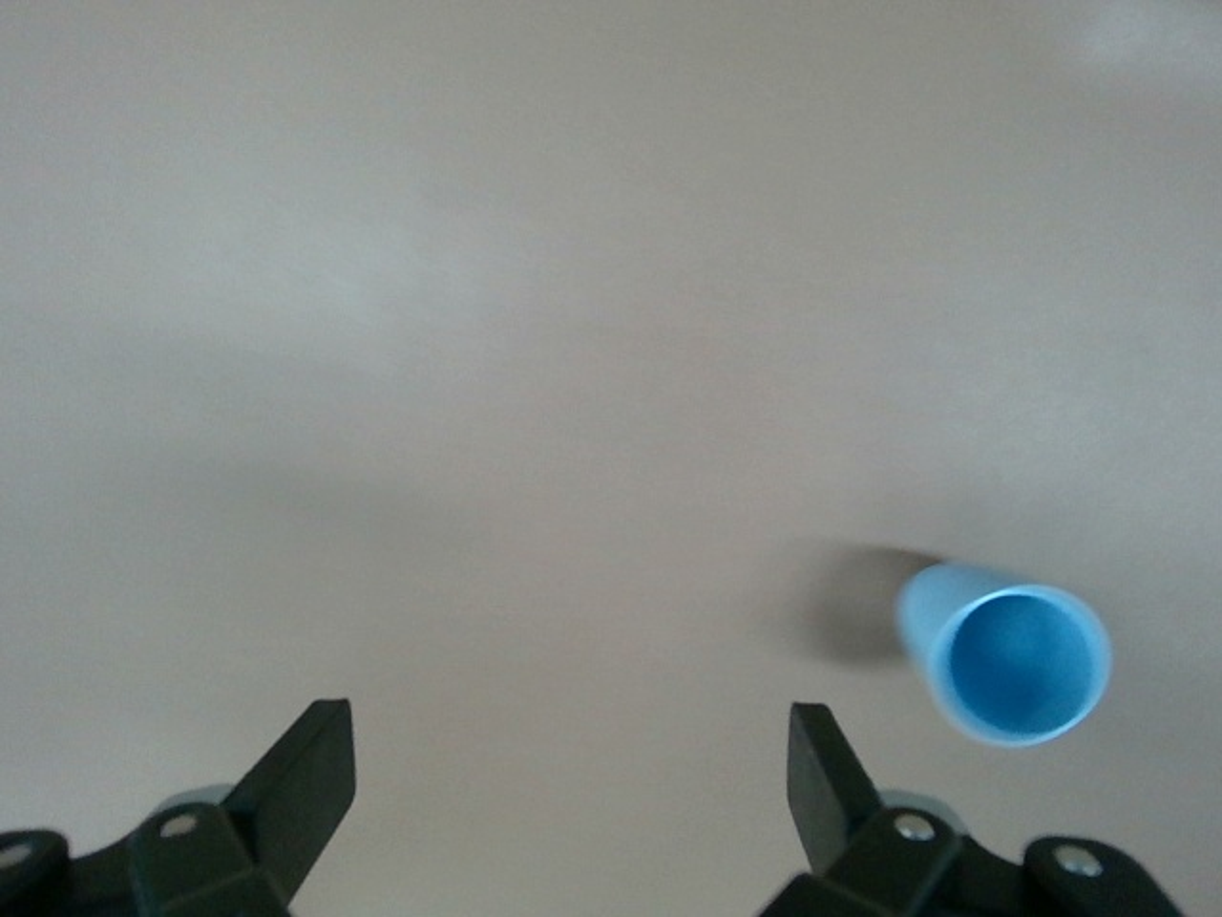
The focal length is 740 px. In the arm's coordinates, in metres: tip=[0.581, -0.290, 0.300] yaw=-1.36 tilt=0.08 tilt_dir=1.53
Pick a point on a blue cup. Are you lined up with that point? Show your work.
Blue cup: at (1012, 654)
Where the gripper would land: (637, 535)
Gap right in the image: about 0.206 m
Gap up in the image: about -0.060 m
Image right, in the arm's axes = (cos(yaw), sin(yaw)) = (cos(-1.36), sin(-1.36)) = (0.209, -0.978)
Image up, in the arm's axes = (-sin(yaw), cos(yaw)) = (0.978, 0.209)
Move = gap right * image right + gap up * image up = 0.206 * (0.209, -0.978) + (-0.060) * (0.978, 0.209) = (-0.016, -0.214) m
Goal = tip + move = (0.581, -0.290) + (-0.016, -0.214) = (0.565, -0.504) m
Distance to move = sqrt((-0.016)^2 + (-0.214)^2) = 0.215 m
Lined up (within 0.02 m)? 0.215 >= 0.02, so no
